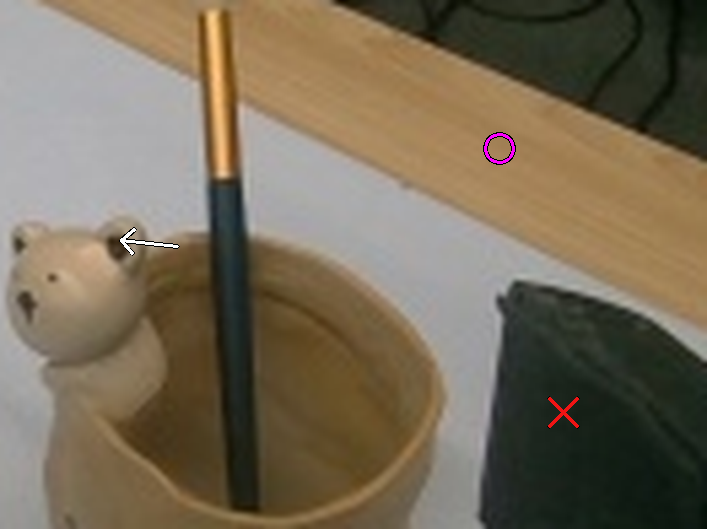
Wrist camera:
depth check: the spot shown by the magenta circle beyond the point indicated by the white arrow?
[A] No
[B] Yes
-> B
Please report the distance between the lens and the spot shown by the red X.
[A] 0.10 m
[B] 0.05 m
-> A
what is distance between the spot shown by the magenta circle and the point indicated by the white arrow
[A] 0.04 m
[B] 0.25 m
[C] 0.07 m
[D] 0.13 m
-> B
